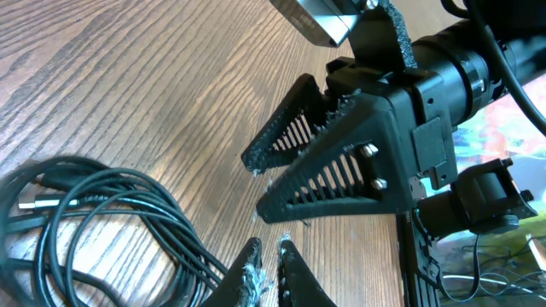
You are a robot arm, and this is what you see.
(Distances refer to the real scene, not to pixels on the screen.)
1. Could you work out the distance between point (416, 28) and point (311, 69)? Reply in plain English.
Close to 17.6 inches.
2. Please tell me the depth of point (15, 259) as seen from the camera. Reply in plain English.
The depth is 6.0 inches.
3. For point (458, 112) and point (429, 33), which is farther from the camera? Reply in plain English.
I think point (429, 33).
